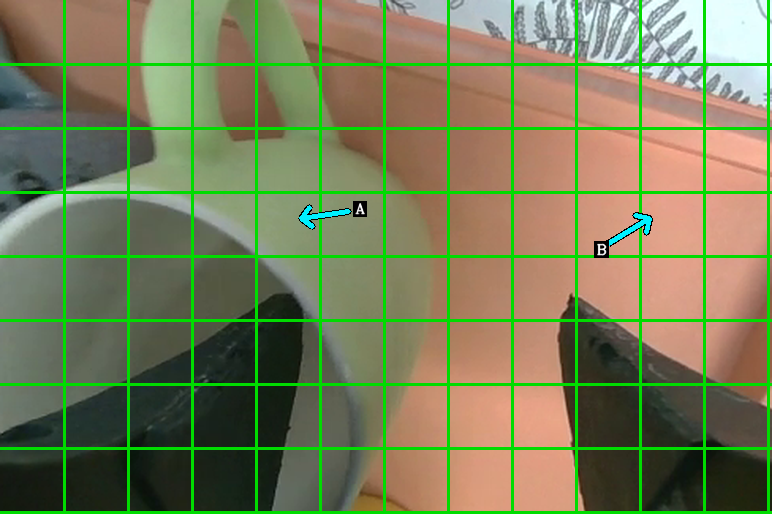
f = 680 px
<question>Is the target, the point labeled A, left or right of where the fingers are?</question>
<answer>Should be left.</answer>
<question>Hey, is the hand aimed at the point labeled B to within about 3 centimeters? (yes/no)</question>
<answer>No</answer>
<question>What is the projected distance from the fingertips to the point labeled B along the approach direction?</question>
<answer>Close to 4.7 centimeters.</answer>
